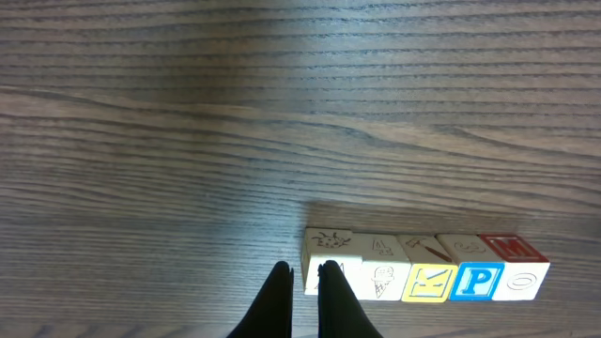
1. How far into the scene is the spot at pixel column 188, row 314, counting from the camera in mm?
218 mm
2. Is the spot at pixel column 550, row 128 further back in the scene than the spot at pixel column 163, row 69? Write 1 for yes and 0 for no.
1
3. Judging from the image, how far is the spot at pixel column 392, row 297 from the spot at pixel column 550, row 128 in mm?
141 mm
4. How far off is the spot at pixel column 291, row 189 from whoever took this picture in mm?
186 mm
5. Give the 3D distance separating the spot at pixel column 117, row 235 and the spot at pixel column 220, row 106. Give it in mm.
106 mm
6. In the actual world, the spot at pixel column 163, row 69 is how far from the spot at pixel column 188, row 314 in mm?
169 mm
7. Which one is farther, camera-wise: the spot at pixel column 220, row 106 or the spot at pixel column 117, row 235?
the spot at pixel column 117, row 235
